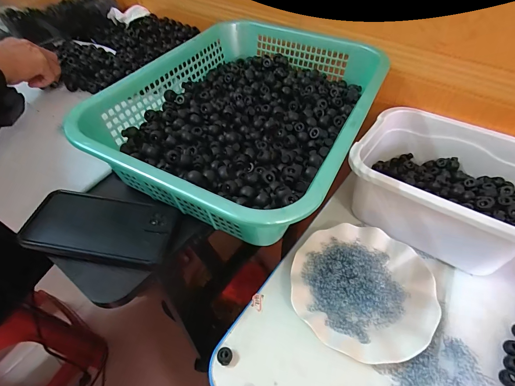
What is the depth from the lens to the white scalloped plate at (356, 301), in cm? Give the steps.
Edges: (290, 294), (437, 294)
Actual span across the view ≈ 19.7 cm
Span in the image = 437 - 290 = 147 px
Focal length ≈ 300 px
Depth = focal length × actual span / span in the image = 300 × 19.7 / 147 = 40.2 cm
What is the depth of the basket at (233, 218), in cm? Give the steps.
Edges: (85, 100), (315, 211)
Actual span across the view ≈ 35.7 cm
Span in the image = √((315 - 85)² + (211 - 100)²) = 255 px
Depth = focal length × actual span / span in the image = 300 × 35.7 / 255 = 42.0 cm
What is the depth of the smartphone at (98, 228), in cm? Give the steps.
Edges: (29, 217), (171, 240)
Actual span across the view ≈ 16.5 cm
Span in the image = √((171 - 29)² + (240 - 217)²) = 144 px
Depth = focal length × actual span / span in the image = 300 × 16.5 / 144 = 34.4 cm
